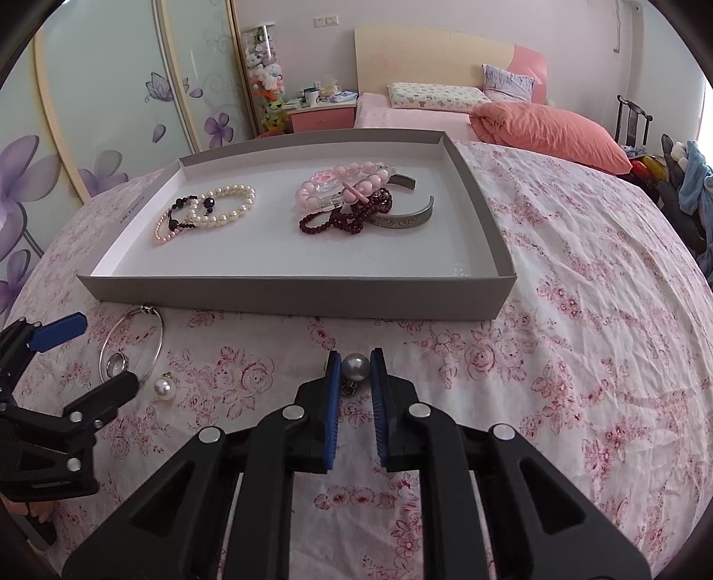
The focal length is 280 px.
> How far back from the lens is the surface at (437, 127)?
112.9 cm
> Which is more close to camera, the surface at (468, 68) or the surface at (313, 291)?
the surface at (313, 291)
> How far is the surface at (468, 68) from the surface at (413, 401)?
221.5 cm
> The surface at (266, 110) to the surface at (313, 291), how far?
212.0 cm
> What's the depth to the surface at (157, 209)?
24.9 cm
> So how far is the surface at (437, 127) from the surface at (453, 240)?
125.7 cm
